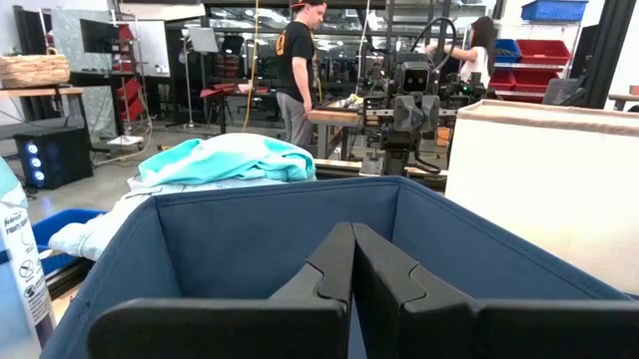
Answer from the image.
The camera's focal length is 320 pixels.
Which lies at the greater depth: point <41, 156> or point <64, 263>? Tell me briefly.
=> Point <41, 156> is further away.
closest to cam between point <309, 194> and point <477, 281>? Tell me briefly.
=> Point <477, 281>.
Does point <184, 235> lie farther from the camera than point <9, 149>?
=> no
